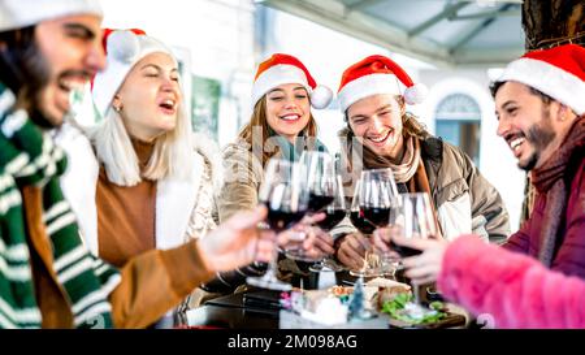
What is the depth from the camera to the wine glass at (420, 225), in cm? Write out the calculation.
Edge pixels: (419, 192), (416, 304)
Real size across the line of sight ≈ 22.7 cm
Size in the image = √((419 − 416)² + (304 − 192)²) = 112 px
Focal length ≈ 550 px
Distance = focal length × real size / size in the image = 550 × 22.7 / 112 = 111.5 cm
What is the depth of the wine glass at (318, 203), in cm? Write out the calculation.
Edge pixels: (318, 150), (307, 260)
Real size across the line of sight ≈ 24.1 cm
Size in the image = √((318 − 307)² + (260 − 150)²) = 111 px
Distance = focal length × real size / size in the image = 550 × 24.1 / 111 = 119.4 cm
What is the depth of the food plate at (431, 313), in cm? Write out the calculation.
Edge pixels: (382, 312), (463, 312)
Real size across the line of sight ≈ 17.0 cm
Size in the image = 463 − 382 = 81 px
Distance = focal length × real size / size in the image = 550 × 17.0 / 81 = 115.4 cm
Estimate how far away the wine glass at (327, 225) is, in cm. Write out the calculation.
Edge pixels: (340, 174), (315, 269)
Real size across the line of sight ≈ 22.8 cm
Size in the image = √((340 − 315)² + (269 − 174)²) = 98 px
Distance = focal length × real size / size in the image = 550 × 22.8 / 98 = 128.0 cm
